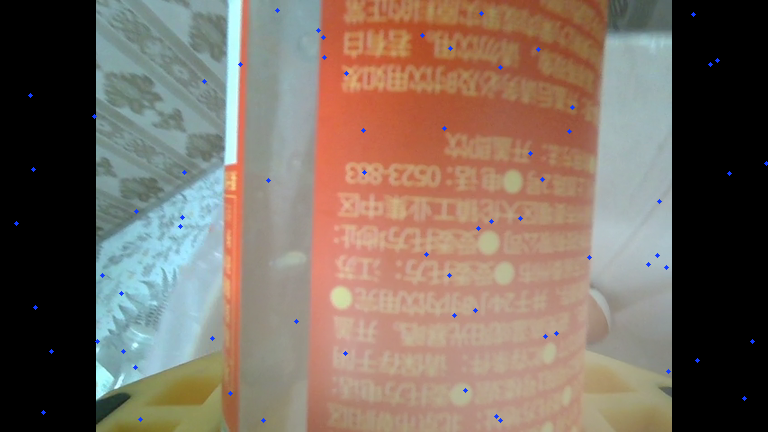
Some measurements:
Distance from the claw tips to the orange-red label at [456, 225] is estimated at six centimetres.
